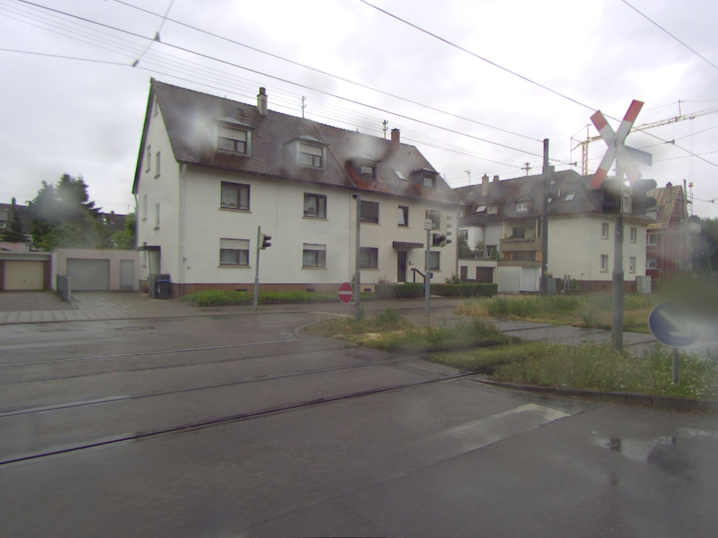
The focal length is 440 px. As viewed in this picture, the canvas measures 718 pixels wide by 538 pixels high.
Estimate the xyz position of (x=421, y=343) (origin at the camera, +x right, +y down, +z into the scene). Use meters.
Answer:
(1.21, 1.39, 8.59)

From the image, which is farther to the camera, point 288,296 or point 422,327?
point 288,296

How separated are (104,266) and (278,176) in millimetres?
12723

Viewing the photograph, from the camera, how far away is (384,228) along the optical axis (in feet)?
94.0

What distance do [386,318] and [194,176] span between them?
13.5m

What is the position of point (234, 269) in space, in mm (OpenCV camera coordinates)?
(-6377, 38, 22502)

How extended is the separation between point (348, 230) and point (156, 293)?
11340 millimetres

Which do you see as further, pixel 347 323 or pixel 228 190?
pixel 228 190

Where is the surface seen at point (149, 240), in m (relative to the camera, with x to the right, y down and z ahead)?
(-11.90, -1.58, 24.85)

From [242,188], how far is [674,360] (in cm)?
2016

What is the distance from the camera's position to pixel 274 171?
23.3 meters

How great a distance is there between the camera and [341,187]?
26.6 metres

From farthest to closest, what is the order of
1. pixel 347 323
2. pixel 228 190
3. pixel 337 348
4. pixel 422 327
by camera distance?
pixel 228 190, pixel 347 323, pixel 422 327, pixel 337 348

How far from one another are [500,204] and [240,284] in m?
32.6

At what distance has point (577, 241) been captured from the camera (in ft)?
128

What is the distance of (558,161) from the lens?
7581mm

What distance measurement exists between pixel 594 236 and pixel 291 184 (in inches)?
1119

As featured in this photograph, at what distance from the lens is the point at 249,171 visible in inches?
903

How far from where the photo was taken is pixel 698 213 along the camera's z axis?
6006cm

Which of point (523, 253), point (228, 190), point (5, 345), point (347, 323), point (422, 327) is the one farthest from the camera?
point (523, 253)

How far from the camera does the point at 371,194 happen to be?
27987mm

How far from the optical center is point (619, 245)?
138 ft

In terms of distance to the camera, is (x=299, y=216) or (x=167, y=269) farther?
(x=299, y=216)
